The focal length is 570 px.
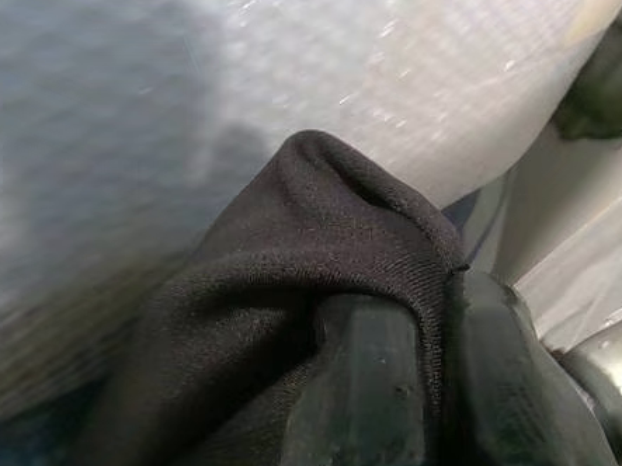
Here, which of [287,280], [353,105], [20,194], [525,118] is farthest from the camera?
[525,118]

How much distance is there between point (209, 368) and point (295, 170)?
0.126 ft

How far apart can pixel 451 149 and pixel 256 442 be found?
20.8 centimetres

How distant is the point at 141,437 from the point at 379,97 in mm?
144

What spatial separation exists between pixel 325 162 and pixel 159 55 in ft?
0.19

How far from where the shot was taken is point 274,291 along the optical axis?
0.299 feet

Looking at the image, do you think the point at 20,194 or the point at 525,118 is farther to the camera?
the point at 525,118

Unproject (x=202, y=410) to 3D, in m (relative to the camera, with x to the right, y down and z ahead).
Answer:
(-0.018, 0.030, 0.100)

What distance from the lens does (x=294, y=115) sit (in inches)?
7.05

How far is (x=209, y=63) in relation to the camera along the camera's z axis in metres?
0.15

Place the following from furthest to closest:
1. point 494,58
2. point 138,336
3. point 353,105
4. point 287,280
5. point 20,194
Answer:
point 494,58, point 353,105, point 20,194, point 138,336, point 287,280

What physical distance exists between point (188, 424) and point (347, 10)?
12.4 centimetres

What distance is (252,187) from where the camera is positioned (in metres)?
0.12

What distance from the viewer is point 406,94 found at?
21.5 cm

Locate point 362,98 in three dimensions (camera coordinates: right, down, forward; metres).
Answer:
(0.018, -0.047, 0.199)

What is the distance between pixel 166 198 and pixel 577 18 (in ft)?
0.80

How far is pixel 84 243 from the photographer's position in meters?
0.17

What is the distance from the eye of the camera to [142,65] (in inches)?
5.43

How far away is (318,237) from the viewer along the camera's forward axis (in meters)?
0.09

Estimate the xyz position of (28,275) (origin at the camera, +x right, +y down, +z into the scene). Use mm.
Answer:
(-76, 12, 162)

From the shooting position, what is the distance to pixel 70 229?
0.519ft

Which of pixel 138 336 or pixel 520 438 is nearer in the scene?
pixel 520 438

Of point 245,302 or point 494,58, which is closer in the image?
point 245,302
